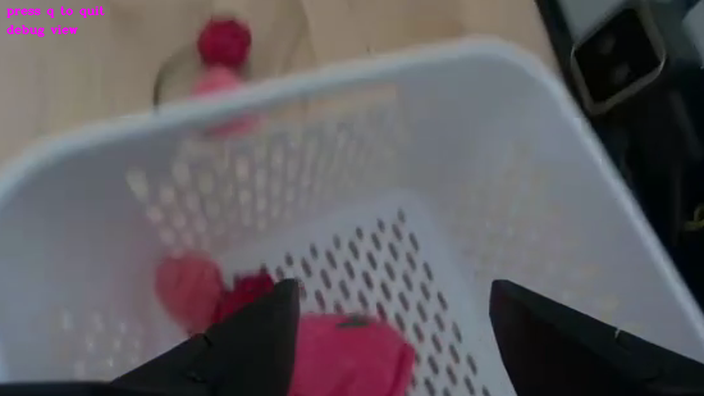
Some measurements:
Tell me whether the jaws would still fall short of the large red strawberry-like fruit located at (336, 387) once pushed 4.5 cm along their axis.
Nope.
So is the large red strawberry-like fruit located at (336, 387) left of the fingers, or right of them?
Left.
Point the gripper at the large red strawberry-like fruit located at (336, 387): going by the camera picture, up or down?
Down.
